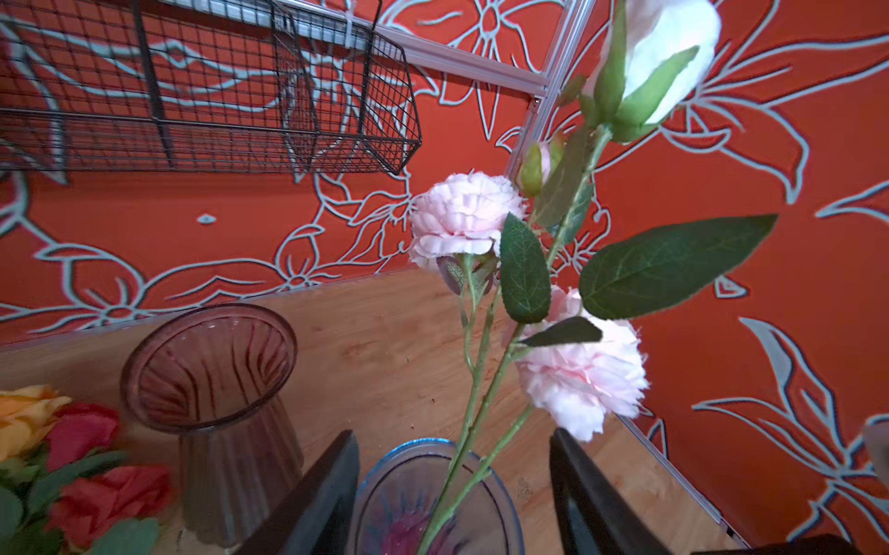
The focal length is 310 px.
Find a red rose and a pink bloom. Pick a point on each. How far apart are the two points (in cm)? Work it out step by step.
Red rose: pixel (131, 492), depth: about 28.0 cm
Pink bloom: pixel (458, 216), depth: about 16.0 cm
Gap across the image: about 36.1 cm
Depth gap = 28.0 - 16.0 = 12.0 cm
Distance = sqrt(gap across the image^2 + depth gap^2) = sqrt(36.1^2 + 12.0^2) = 38.0 cm
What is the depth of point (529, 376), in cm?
16.9
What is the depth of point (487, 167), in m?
0.690
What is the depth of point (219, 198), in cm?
43.3
